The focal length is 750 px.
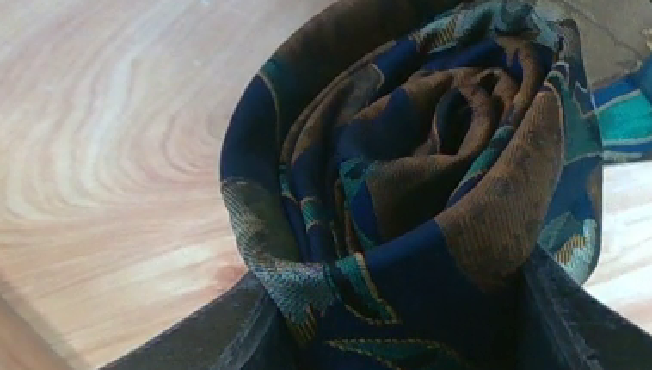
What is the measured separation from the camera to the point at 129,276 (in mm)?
246

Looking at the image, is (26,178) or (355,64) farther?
(26,178)

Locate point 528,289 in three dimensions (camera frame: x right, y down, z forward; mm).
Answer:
(30, 16, 109)

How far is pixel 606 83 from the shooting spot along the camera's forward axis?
184 millimetres

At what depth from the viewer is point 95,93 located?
205 millimetres

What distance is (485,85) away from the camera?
0.439 feet

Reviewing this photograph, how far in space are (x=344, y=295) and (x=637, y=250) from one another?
15.8 cm

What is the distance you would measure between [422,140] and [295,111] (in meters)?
0.027

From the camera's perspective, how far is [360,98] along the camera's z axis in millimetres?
139

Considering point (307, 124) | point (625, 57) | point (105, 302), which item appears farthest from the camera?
point (105, 302)

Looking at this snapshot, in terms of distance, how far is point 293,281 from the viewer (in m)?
0.106

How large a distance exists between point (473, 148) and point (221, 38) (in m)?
0.095

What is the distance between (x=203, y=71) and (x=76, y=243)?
0.076 meters

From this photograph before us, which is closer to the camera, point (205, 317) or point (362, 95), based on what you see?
point (205, 317)

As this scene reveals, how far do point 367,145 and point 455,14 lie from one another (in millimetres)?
40

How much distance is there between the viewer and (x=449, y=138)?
127 mm

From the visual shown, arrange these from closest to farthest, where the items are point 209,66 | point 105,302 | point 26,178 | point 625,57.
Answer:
point 625,57, point 209,66, point 26,178, point 105,302

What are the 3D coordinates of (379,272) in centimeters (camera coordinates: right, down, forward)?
(0.7, 1.2, 10.0)

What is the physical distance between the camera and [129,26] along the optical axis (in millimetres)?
193

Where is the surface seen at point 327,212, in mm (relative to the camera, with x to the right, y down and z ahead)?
(1, 4, 121)

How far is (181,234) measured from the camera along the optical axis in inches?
9.22

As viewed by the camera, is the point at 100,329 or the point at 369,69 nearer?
the point at 369,69

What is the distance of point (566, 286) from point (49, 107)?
0.501 feet
